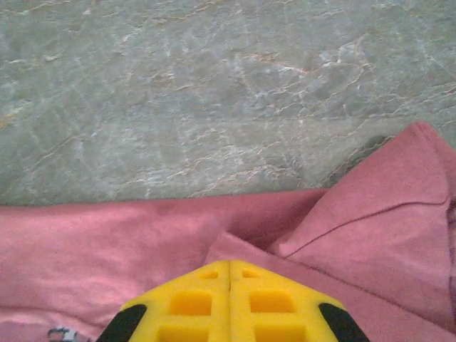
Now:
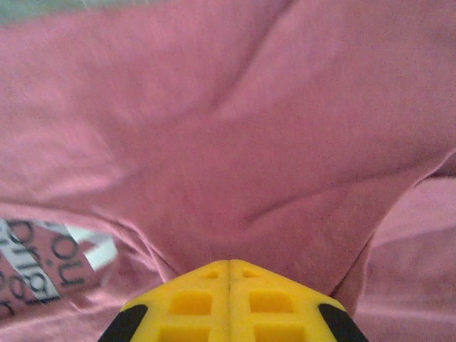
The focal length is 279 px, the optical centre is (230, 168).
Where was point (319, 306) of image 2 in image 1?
on the gripper
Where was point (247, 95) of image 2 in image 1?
hidden
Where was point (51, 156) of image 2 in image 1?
[109, 297]
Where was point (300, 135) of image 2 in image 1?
hidden
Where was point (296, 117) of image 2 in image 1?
hidden
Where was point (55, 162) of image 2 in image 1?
[111, 302]
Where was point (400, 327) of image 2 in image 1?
out of view
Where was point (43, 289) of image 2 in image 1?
out of view
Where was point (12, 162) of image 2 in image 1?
[84, 295]
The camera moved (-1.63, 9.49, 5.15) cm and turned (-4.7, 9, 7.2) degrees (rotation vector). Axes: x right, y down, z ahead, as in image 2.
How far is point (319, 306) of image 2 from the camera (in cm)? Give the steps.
Match in image 1: it moves with the camera, so can't triangulate
Estimated depth ~ 6.2 cm
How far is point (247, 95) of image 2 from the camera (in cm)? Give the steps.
Match in image 1: hidden, so can't triangulate
Estimated depth ~ 13.5 cm
